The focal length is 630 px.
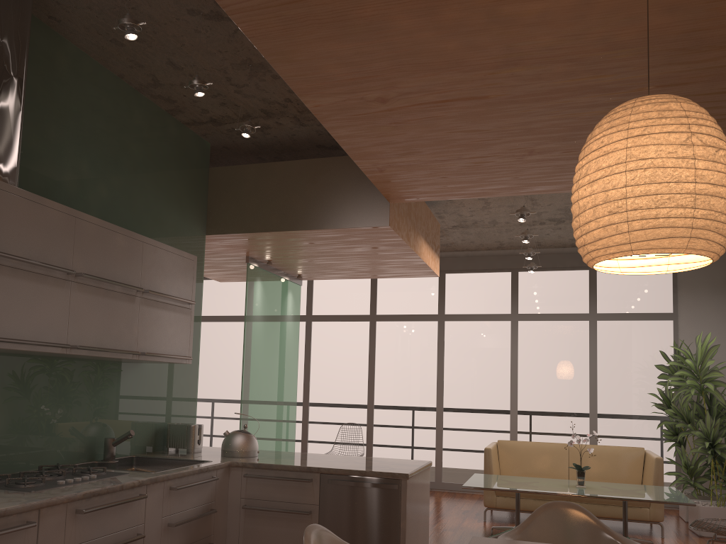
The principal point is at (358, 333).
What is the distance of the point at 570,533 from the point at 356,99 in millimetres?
2368

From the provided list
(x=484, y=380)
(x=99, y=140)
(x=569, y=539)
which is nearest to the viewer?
(x=569, y=539)

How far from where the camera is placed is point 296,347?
7069 millimetres

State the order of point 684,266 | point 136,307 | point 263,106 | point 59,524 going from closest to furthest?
point 684,266, point 59,524, point 136,307, point 263,106

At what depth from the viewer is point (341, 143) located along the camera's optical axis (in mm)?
3578

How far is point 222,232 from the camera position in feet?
16.8

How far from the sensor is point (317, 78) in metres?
2.84

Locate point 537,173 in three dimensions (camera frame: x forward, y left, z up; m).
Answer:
(3.98, -1.14, 1.01)

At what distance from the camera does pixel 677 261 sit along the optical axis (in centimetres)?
183

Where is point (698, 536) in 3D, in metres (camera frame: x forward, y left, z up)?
(6.36, -3.46, -2.07)

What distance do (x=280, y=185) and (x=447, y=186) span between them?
1438 millimetres

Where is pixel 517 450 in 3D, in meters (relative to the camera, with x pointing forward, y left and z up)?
(7.30, -1.86, -1.37)

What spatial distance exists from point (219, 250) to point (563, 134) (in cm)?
337

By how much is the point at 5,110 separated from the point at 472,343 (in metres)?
6.83

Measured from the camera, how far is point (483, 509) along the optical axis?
24.5 feet

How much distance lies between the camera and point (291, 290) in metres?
6.93

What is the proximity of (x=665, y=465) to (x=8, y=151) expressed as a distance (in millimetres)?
7887

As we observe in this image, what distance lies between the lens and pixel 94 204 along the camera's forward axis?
3.91m

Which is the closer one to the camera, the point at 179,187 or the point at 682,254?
the point at 682,254

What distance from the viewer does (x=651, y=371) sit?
8.09 metres

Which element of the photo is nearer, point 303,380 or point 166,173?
point 166,173

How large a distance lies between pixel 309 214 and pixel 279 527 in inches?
92.6
